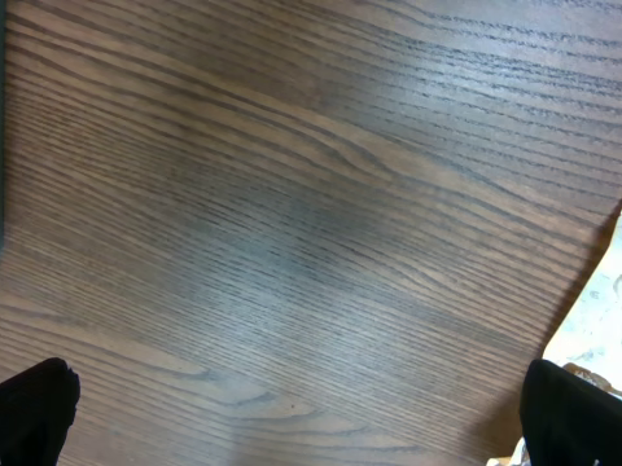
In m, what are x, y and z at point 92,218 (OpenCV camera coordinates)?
(-0.114, -0.008, 0.213)

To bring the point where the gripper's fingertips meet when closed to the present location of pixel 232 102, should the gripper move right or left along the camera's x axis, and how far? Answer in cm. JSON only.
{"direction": "left", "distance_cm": 3.0}

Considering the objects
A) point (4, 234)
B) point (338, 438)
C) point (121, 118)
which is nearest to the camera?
point (121, 118)

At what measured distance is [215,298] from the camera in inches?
8.79

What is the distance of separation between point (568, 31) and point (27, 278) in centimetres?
28.8

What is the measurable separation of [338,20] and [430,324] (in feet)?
0.489

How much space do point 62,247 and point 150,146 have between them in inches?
3.16

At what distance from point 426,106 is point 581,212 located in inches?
3.30

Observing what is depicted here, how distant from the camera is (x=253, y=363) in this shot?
237 mm

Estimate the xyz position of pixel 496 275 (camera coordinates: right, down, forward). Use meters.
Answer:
(0.088, 0.020, 0.204)

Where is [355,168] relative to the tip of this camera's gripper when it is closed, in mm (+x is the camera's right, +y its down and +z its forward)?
(25, -63, 96)

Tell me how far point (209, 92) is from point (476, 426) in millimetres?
226

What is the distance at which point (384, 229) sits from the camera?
0.201 metres

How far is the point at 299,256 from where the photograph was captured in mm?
210

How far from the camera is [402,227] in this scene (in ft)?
0.655

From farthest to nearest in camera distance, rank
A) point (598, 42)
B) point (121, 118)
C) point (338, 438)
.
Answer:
1. point (338, 438)
2. point (121, 118)
3. point (598, 42)

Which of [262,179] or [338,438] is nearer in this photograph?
[262,179]

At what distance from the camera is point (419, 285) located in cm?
20.9

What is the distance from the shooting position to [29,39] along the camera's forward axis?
0.603 feet

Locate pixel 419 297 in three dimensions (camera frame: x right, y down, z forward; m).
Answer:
(0.054, 0.032, 0.212)

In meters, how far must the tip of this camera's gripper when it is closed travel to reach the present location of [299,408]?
0.165

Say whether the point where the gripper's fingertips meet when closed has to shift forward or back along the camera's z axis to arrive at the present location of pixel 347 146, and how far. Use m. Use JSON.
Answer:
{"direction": "forward", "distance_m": 0.093}

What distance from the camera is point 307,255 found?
209 millimetres

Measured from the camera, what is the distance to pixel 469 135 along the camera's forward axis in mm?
182

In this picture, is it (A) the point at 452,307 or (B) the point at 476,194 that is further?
(A) the point at 452,307

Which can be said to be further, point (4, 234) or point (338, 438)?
point (338, 438)

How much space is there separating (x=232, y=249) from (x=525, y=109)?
0.146 metres
